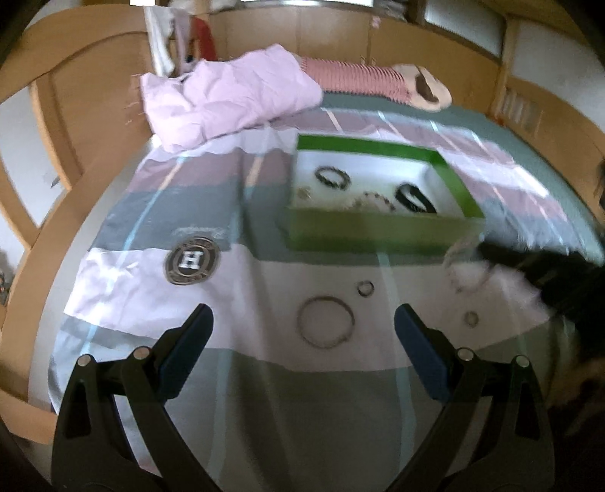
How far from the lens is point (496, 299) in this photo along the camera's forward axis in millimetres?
243

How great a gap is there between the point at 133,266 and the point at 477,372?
1.220ft

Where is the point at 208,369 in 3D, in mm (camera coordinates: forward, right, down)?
(191, -93, 128)

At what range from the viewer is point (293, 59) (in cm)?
61.7

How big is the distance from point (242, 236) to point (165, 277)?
11.8 cm

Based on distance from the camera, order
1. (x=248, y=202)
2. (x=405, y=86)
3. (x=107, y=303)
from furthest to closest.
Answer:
(x=405, y=86) > (x=248, y=202) > (x=107, y=303)

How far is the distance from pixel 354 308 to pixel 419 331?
167 mm

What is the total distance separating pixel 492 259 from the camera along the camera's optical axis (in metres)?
0.13

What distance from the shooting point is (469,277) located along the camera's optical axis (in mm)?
271

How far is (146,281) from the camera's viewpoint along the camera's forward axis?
0.26 metres

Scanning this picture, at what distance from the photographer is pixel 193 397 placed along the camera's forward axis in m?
0.17

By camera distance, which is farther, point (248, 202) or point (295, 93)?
point (295, 93)

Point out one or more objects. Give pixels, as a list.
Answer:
- bangle (325, 322)

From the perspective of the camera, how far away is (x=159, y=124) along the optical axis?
43.7 centimetres

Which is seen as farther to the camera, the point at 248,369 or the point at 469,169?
the point at 469,169

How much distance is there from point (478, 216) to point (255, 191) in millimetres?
356

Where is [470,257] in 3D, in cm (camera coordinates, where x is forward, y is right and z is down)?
(29.4, 26.2, 2.7)

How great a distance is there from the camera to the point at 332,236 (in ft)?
0.92
